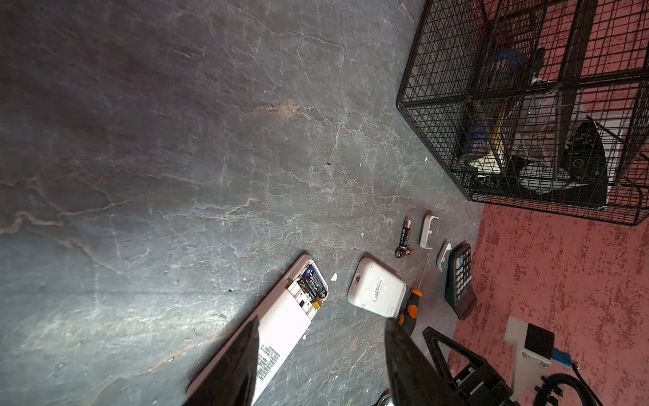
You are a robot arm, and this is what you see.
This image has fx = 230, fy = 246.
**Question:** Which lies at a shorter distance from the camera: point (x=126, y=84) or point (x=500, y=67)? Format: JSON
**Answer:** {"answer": "point (x=126, y=84)"}

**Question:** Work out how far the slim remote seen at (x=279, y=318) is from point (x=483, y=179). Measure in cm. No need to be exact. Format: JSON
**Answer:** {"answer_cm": 56}

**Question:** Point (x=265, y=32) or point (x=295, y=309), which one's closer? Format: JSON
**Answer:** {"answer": "point (x=265, y=32)"}

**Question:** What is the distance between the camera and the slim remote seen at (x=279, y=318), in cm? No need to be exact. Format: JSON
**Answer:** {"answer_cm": 19}

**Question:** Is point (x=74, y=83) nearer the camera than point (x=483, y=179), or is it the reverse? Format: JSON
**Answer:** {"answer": "point (x=74, y=83)"}

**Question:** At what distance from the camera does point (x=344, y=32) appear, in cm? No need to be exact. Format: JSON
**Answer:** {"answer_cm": 21}

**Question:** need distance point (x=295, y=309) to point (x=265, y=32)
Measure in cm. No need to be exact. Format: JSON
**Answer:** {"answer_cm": 20}

